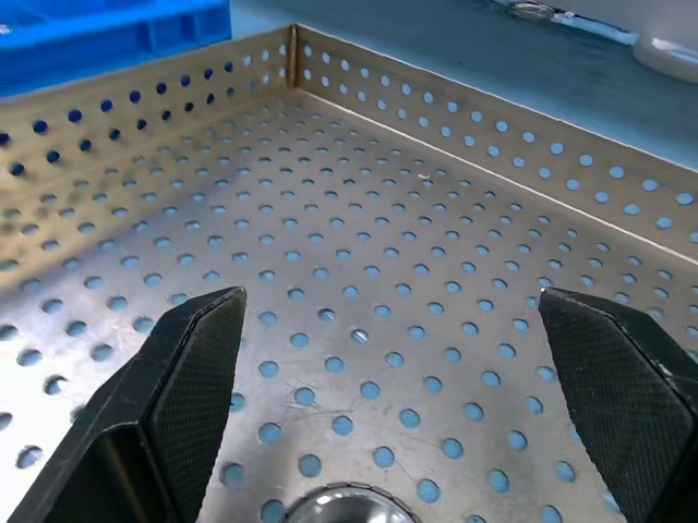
| the spot at (110, 99) distance from viewpoint | 0.198 m |
| farther from viewpoint the spot at (180, 246) vs the spot at (173, 185) | the spot at (173, 185) |
| measured depth of the spot at (36, 410) | 0.124 m |
| the spot at (143, 246) depth value | 0.175 m |
| the spot at (287, 148) distance from lens | 0.237 m |
| line length the spot at (110, 99) to the spot at (36, 410) | 0.141 m |
